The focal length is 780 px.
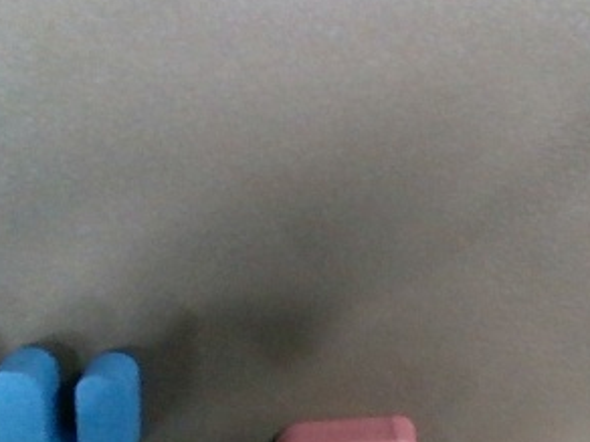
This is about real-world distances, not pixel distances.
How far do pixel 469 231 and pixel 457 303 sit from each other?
0.044 ft

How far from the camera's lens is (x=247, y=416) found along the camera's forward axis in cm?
14.2

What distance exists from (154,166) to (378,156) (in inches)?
1.37

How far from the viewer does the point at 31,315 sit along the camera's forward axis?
0.451 feet

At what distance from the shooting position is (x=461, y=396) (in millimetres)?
139

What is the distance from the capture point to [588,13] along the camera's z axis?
0.11m

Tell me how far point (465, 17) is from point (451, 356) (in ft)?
0.19

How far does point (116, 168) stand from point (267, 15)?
0.03 m

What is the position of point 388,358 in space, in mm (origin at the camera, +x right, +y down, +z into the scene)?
(17, 24, 137)

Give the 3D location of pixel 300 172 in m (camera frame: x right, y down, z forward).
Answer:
(0.001, -0.008, 0.126)

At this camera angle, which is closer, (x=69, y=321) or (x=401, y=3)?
(x=401, y=3)

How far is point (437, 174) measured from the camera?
0.12 metres

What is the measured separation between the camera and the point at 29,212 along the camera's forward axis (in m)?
0.13

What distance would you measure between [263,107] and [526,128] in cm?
4.1

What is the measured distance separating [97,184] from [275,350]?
0.04m

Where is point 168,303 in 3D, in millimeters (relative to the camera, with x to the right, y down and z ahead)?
(-20, 14, 135)

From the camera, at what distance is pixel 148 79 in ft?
0.40

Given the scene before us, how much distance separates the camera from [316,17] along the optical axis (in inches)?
4.62

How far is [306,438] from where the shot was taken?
13.9 cm
